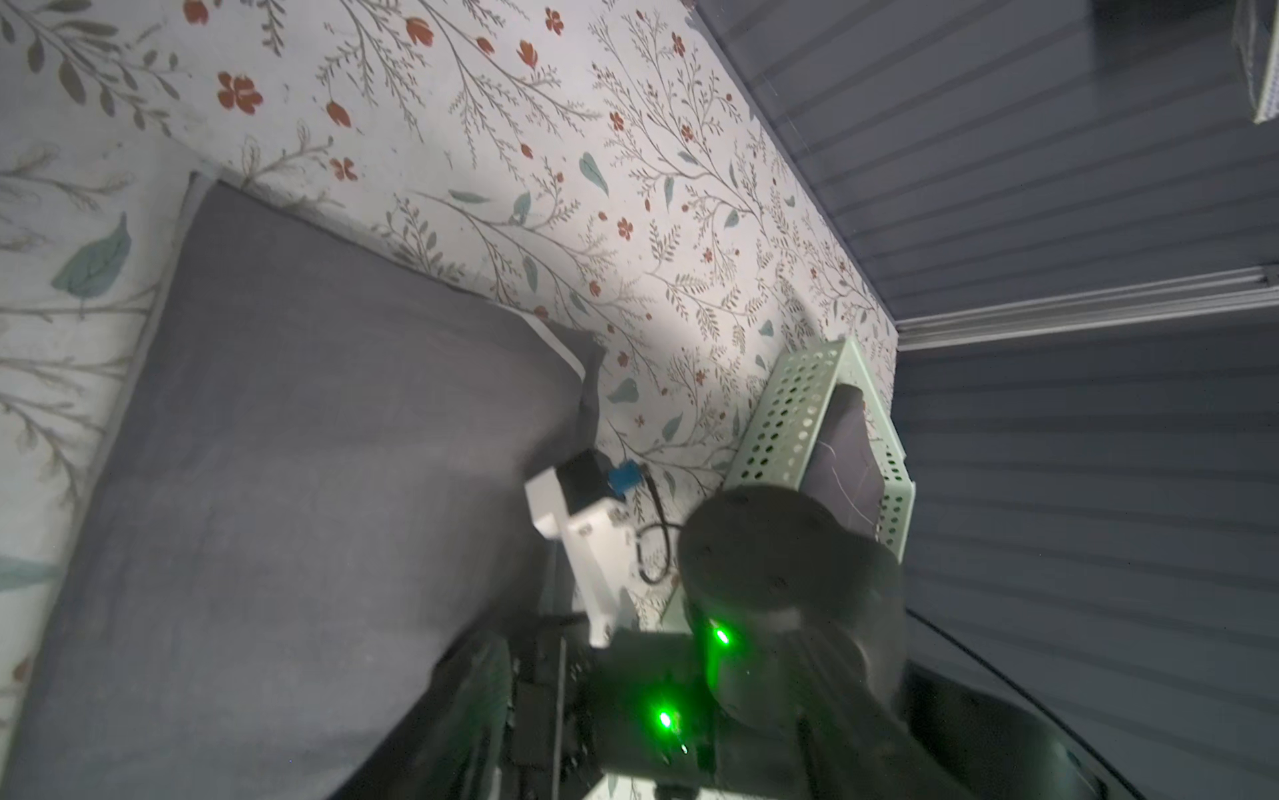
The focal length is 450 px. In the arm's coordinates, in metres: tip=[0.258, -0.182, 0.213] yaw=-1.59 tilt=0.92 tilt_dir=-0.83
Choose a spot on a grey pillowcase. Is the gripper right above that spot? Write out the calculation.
Grey pillowcase: at (308, 526)
Going straight down, the gripper lands at: (638, 652)
Gap right in the picture ≈ -0.032 m
Gap up in the picture ≈ 0.006 m
Picture right, in the arm's axes = (cos(yaw), sin(yaw)) = (cos(-1.59), sin(-1.59)) = (-0.019, -1.000)
Picture up, in the arm's axes = (-sin(yaw), cos(yaw)) = (1.000, -0.019)
Move = gap right · picture right + gap up · picture up = -0.032 · (-0.019, -1.000) + 0.006 · (1.000, -0.019) = (0.007, 0.032) m
Goal = tip + move = (0.258, -0.182) + (0.007, 0.032) = (0.265, -0.150) m
Distance to move = √(0.007² + 0.032²) = 0.033 m
Lined up (within 0.02 m)? 0.033 ≥ 0.02, so no
